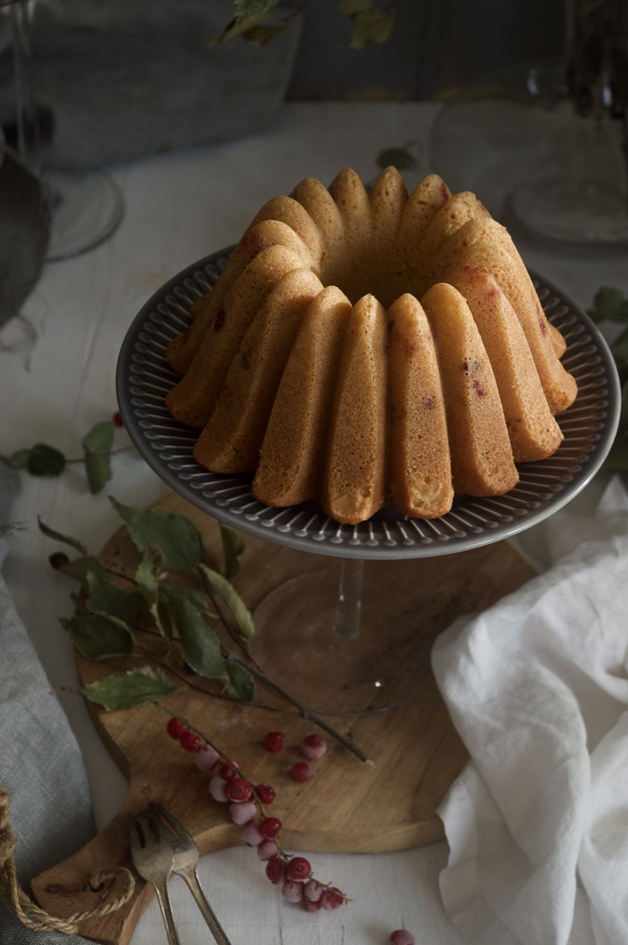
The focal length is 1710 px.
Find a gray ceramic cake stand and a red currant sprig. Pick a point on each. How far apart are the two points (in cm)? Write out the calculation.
Gray ceramic cake stand: at (388, 524), depth ≈ 91.9 cm
Red currant sprig: at (257, 814), depth ≈ 99.5 cm
Offset across the image ≈ 18.6 cm
Depth offset = 99.5 - 91.9 = 7.6 cm
Straight-line distance = √(offset across the image² + depth offset²) = √(18.6² + 7.6²) = 20.1 cm
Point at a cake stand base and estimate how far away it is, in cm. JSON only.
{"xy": [345, 650], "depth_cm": 111.8}
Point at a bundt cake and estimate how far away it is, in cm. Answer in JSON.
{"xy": [371, 351], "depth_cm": 90.5}
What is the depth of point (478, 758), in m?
1.010
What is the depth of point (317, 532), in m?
0.900
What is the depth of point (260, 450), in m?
0.938
